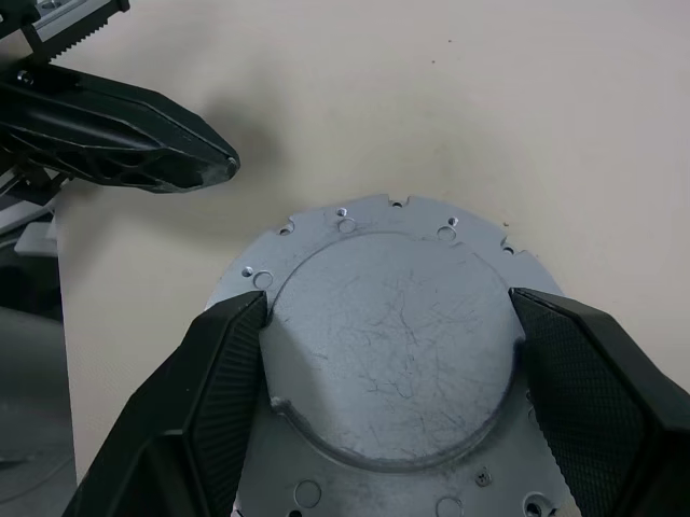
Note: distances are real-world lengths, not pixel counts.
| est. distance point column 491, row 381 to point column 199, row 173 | 10 centimeters. |
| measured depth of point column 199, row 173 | 13 centimeters. |
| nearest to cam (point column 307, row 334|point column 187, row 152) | Point column 307, row 334. |
